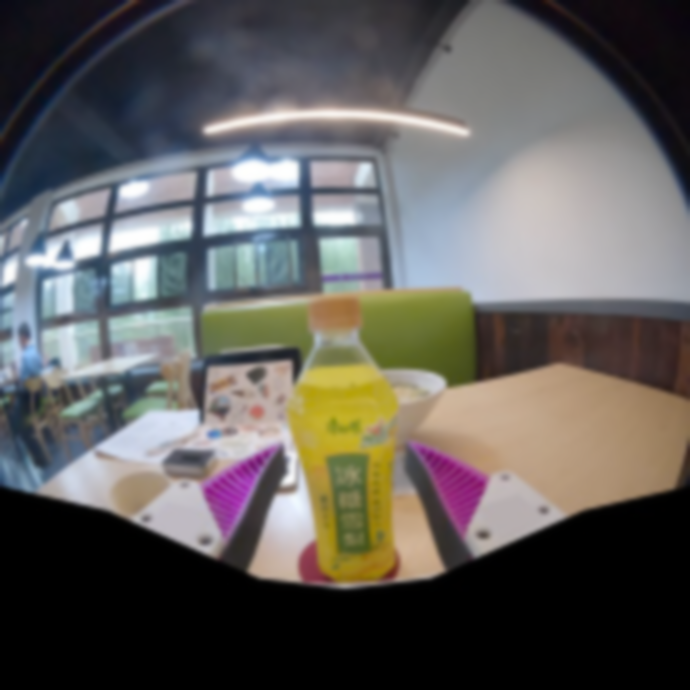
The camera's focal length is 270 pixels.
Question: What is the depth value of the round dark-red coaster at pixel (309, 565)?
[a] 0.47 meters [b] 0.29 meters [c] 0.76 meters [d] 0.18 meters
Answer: d

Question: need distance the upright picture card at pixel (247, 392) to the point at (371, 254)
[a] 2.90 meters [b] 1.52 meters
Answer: a

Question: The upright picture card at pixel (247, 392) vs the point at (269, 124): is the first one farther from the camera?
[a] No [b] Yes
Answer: a

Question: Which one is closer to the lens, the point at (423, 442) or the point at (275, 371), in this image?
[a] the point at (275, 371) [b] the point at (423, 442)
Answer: b

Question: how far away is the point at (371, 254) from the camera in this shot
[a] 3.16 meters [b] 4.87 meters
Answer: a

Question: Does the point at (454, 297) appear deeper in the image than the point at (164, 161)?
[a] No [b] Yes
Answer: a

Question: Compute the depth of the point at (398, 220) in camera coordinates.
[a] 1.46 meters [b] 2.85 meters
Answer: b

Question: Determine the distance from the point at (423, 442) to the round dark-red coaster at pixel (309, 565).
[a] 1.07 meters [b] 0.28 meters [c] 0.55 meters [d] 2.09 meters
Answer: b

